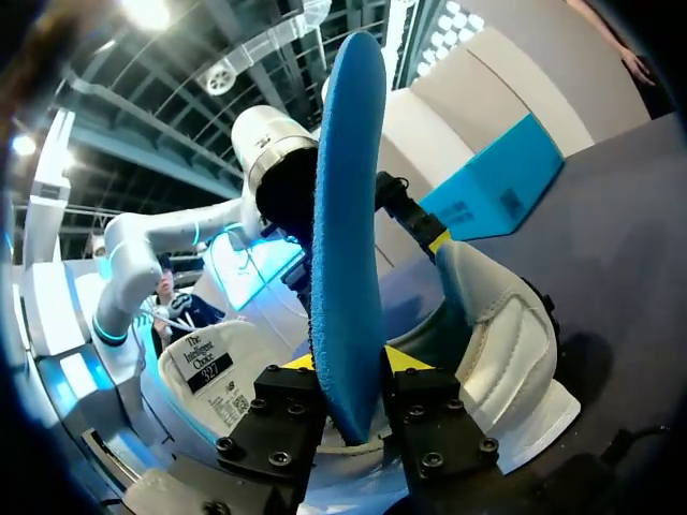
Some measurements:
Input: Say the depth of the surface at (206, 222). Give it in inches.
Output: 19.5 in
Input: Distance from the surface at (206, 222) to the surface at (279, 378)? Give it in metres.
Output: 0.579 m
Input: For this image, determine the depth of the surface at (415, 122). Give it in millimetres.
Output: 1652 mm
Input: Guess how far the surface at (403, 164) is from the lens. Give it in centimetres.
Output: 159.8 cm
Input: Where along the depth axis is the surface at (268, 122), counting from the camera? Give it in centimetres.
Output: 22.3 cm
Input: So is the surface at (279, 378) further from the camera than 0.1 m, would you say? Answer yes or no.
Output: No
